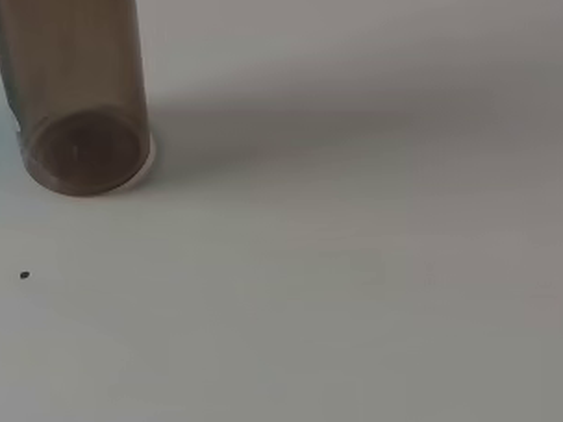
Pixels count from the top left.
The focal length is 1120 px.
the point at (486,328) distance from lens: 465 mm
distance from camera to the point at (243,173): 529 mm
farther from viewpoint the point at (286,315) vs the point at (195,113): the point at (195,113)
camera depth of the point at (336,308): 471 mm
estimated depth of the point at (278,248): 495 mm
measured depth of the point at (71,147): 505 mm
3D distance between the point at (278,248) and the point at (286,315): 38 mm
